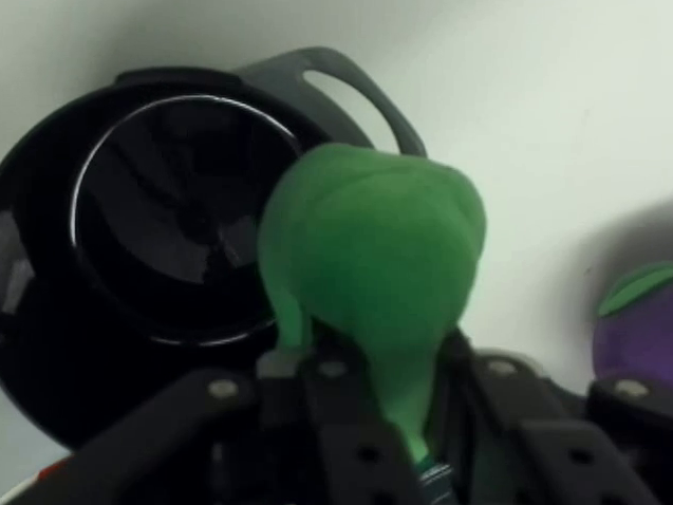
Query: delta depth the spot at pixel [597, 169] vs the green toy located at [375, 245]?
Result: about 13.6 cm
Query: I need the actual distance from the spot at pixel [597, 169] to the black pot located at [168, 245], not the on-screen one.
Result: about 15.4 cm
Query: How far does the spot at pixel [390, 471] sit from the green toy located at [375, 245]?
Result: about 6.1 cm
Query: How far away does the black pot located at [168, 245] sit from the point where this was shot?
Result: about 28.0 cm
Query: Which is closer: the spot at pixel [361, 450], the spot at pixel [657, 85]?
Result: the spot at pixel [361, 450]
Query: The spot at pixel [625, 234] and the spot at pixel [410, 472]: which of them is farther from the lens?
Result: the spot at pixel [625, 234]
